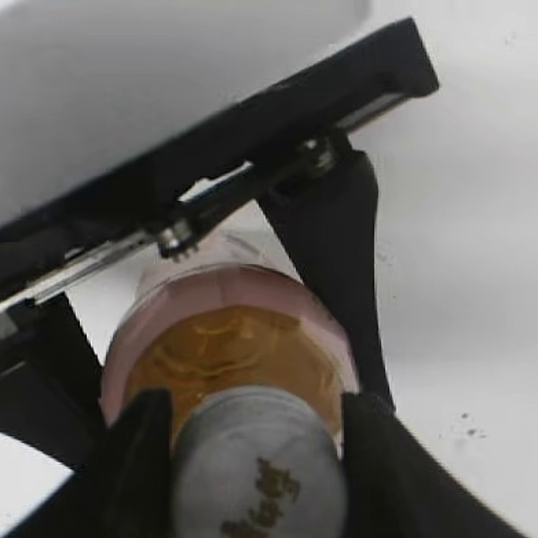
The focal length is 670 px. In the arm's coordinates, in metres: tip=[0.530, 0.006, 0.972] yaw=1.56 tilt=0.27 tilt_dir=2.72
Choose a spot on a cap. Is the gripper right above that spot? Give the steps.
Cap: pixel (259, 487)
Spot straight below the gripper: (259, 446)
Gap right in the image ~ -0.002 m
Gap up in the image ~ 0.000 m
Image right, in the arm's axes = (cos(yaw), sin(yaw)) = (cos(1.56), sin(1.56)) = (0.011, 1.000)
Image up, in the arm's axes = (-sin(yaw), cos(yaw)) = (-1.000, 0.011)
Move = gap right * image right + gap up * image up = -0.002 * (0.011, 1.000) + 0.000 * (-1.000, 0.011) = (0.000, -0.002) m
New position = tip + move = (0.530, 0.006) + (0.000, -0.002) = (0.530, 0.004) m
Length of the move = sqrt(0.000**2 + (-0.002)**2) = 0.002 m
Lined up (within 0.02 m)? 0.002 < 0.02, so yes
